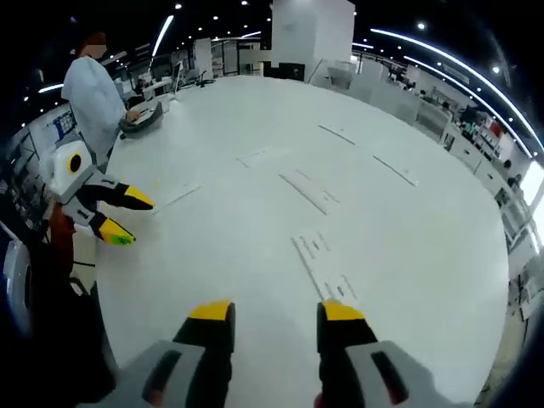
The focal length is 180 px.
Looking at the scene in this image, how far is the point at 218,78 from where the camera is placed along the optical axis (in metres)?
1.316

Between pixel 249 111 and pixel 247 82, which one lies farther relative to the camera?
pixel 247 82

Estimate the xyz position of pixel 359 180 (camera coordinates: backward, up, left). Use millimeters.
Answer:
(-288, 62, -150)

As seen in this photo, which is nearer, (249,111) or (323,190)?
(323,190)

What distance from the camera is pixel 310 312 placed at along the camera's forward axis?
0.518 ft

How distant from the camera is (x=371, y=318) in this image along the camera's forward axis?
148mm

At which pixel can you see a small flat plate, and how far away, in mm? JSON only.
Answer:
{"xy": [255, 157], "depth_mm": 322}

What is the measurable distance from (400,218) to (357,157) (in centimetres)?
16.8

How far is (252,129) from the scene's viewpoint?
0.406 m

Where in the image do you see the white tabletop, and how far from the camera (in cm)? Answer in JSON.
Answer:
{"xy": [425, 255], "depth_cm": 19.2}

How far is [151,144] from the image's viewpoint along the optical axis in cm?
38.8

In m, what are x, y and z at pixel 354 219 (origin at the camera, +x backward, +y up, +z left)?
(-0.232, -0.006, -0.113)

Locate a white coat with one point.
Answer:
(93,93)

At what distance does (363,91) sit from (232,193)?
4.029 feet

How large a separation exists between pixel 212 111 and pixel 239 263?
22.30 inches

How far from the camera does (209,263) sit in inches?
7.47

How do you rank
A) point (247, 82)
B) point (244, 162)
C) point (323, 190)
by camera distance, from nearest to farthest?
point (323, 190), point (244, 162), point (247, 82)

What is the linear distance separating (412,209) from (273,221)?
24.9 cm

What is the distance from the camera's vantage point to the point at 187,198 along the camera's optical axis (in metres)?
0.253

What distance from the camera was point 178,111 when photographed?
22.68 inches
